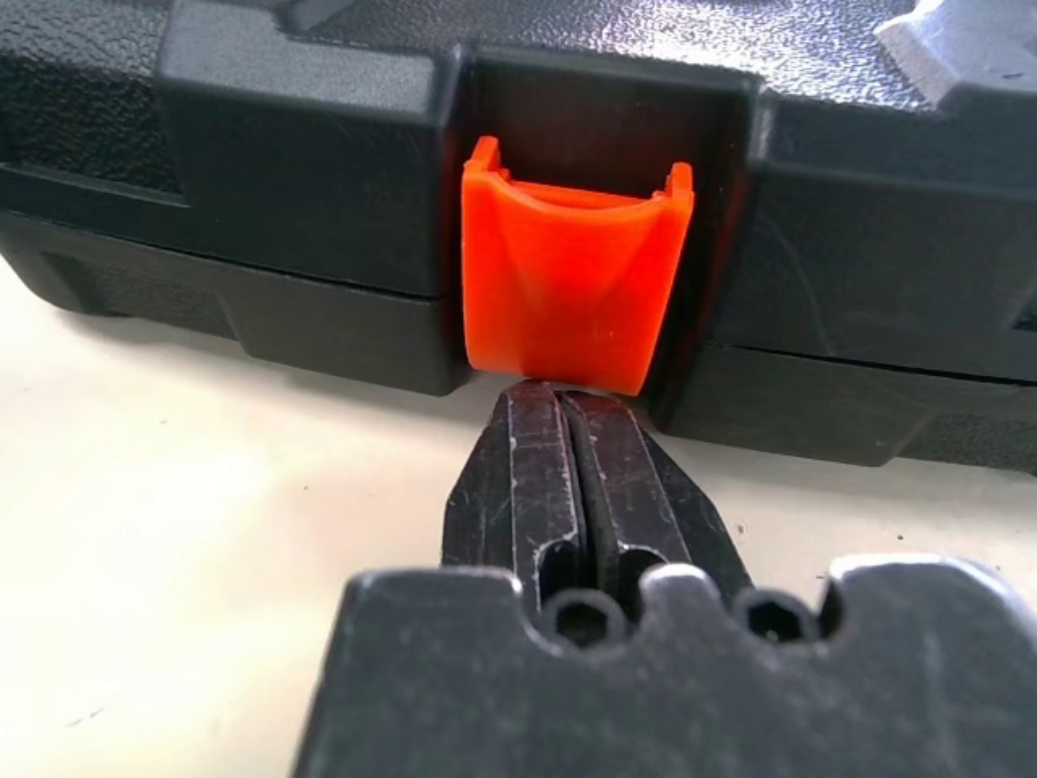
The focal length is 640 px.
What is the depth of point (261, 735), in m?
0.083
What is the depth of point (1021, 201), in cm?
6.8
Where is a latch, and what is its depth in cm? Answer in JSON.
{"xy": [567, 286], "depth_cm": 8.4}
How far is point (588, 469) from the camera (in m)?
0.075
